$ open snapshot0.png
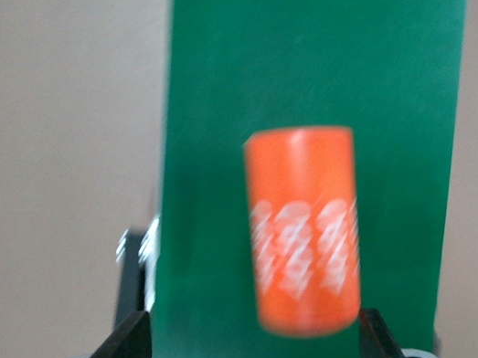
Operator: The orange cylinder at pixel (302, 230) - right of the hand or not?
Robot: Yes
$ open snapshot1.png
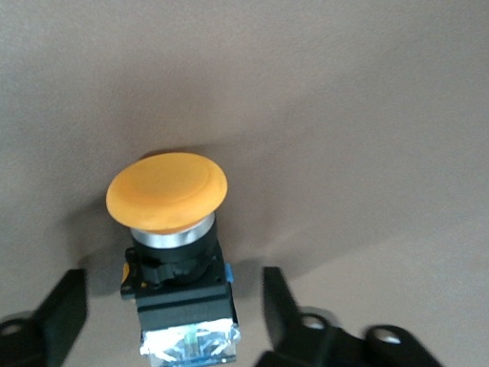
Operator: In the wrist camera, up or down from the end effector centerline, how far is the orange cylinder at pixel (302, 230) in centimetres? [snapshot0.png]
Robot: Up by 4.5 cm
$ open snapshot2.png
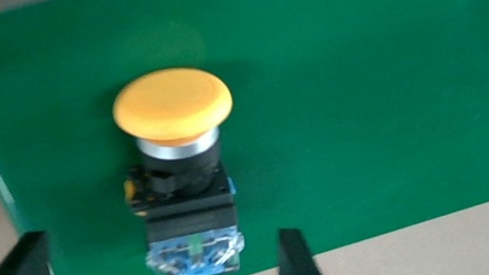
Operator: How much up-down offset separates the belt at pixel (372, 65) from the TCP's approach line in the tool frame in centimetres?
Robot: Up by 6.2 cm
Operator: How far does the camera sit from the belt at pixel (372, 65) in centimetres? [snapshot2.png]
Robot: 18.5 cm
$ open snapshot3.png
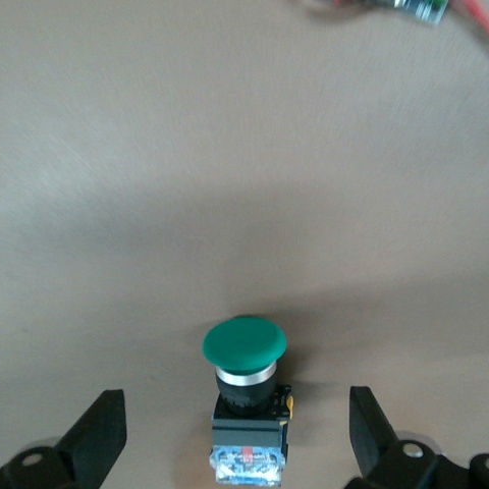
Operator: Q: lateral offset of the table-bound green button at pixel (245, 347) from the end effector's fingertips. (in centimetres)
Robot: Right by 0.2 cm
